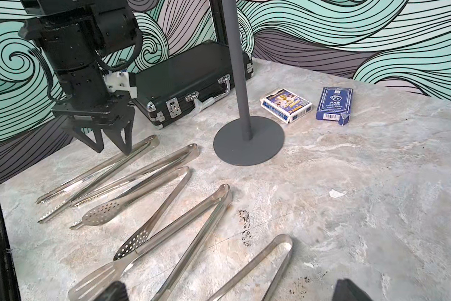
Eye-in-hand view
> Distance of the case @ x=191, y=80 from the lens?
59.5 centimeters
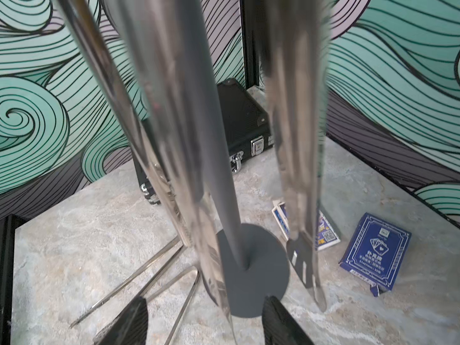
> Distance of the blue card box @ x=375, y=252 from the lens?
31.2 centimeters
